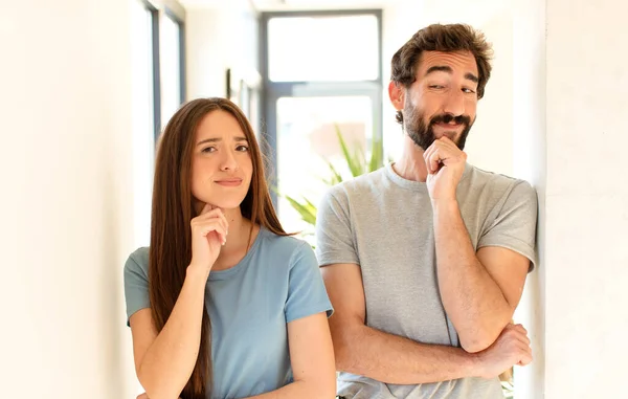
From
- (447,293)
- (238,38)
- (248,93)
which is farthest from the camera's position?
(248,93)

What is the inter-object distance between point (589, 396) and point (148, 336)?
102 centimetres

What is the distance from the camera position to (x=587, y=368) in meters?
1.74

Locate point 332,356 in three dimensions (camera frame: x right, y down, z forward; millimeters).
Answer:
(40, 346, 1638)

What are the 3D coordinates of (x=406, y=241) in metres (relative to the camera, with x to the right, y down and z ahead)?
(0.23, 0.10, 1.82)

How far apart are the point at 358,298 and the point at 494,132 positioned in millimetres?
2822

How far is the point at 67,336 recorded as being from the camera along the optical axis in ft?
4.67

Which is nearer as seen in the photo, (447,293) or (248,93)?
(447,293)

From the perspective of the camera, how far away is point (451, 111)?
180 cm

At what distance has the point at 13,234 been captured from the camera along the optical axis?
3.91 feet

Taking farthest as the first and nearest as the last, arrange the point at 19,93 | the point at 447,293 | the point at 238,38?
the point at 238,38
the point at 447,293
the point at 19,93

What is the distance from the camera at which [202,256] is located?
5.14ft

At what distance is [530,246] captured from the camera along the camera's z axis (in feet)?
5.82

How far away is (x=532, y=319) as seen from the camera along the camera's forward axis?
1.93 meters

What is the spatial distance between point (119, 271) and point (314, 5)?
4643mm

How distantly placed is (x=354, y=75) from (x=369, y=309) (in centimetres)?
462

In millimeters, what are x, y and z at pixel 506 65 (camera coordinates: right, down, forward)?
(1120, -781, 4340)

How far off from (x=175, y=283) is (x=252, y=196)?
0.27 metres

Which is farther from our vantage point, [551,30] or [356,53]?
[356,53]

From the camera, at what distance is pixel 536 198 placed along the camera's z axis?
72.0 inches

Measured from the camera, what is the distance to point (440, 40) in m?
1.87

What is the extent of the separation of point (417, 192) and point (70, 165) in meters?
0.86

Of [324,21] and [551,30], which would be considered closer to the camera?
[551,30]
